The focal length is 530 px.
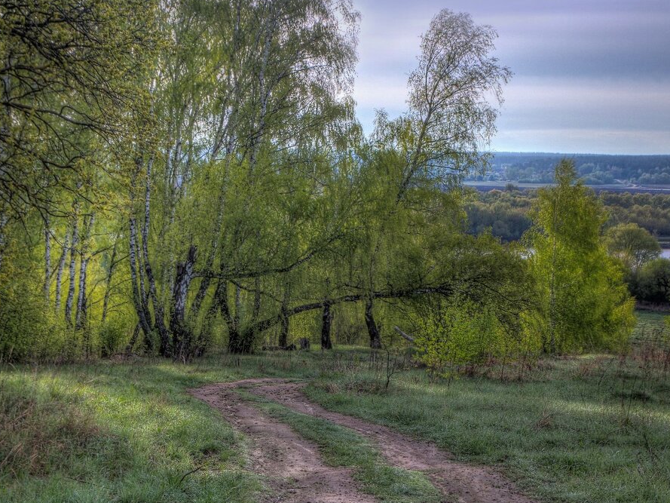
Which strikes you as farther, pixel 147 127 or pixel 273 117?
pixel 273 117

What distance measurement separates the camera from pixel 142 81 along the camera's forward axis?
44.2 ft

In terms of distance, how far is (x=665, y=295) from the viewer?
6711 cm

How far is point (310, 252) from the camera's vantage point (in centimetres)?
1934

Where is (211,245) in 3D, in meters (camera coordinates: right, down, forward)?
(-4.12, -0.19, 17.78)

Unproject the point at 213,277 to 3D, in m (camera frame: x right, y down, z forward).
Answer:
(-4.25, 0.93, 18.61)

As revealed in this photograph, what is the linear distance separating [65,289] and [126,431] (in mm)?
23935

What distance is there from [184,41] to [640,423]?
15.2 m

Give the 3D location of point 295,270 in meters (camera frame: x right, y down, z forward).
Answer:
(-1.41, 0.68, 19.12)

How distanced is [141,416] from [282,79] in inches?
557

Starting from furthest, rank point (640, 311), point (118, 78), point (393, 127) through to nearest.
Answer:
point (640, 311) > point (393, 127) > point (118, 78)

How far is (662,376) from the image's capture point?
51.6 ft

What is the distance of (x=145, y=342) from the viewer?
17.8 meters

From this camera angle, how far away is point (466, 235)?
67.5ft

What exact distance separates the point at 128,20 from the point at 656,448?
34.6 ft

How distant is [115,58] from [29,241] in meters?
9.09

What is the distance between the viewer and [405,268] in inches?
805

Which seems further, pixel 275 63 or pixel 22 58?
pixel 275 63

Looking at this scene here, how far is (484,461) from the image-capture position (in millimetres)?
7928

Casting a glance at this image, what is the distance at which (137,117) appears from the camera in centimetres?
830

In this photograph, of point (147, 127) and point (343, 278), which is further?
point (343, 278)

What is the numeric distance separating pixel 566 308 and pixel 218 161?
18562 millimetres

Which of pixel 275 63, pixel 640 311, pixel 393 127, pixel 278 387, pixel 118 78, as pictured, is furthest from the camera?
pixel 640 311
